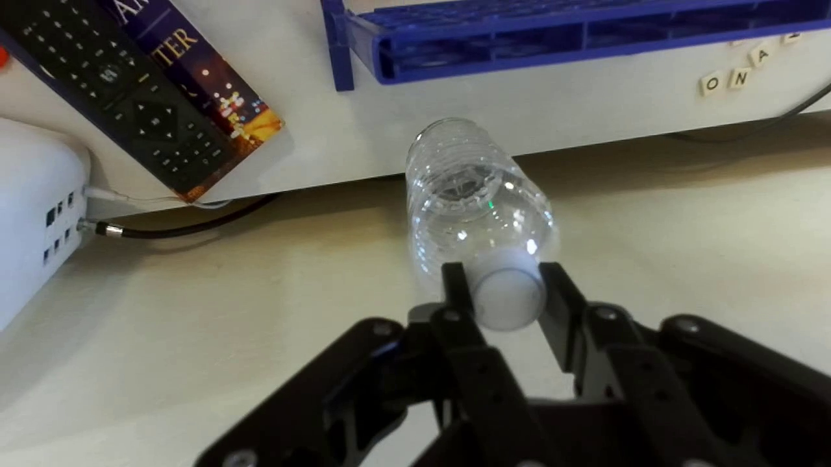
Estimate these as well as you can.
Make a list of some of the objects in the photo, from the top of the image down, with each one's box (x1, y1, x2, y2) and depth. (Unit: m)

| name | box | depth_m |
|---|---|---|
| blue plastic rack | [321, 0, 831, 91] | 0.168 |
| black remote control | [0, 0, 239, 202] | 0.304 |
| book | [97, 0, 284, 158] | 0.333 |
| white power strip | [0, 118, 90, 331] | 0.311 |
| white cable | [84, 186, 231, 210] | 0.370 |
| black cable | [95, 193, 280, 239] | 0.381 |

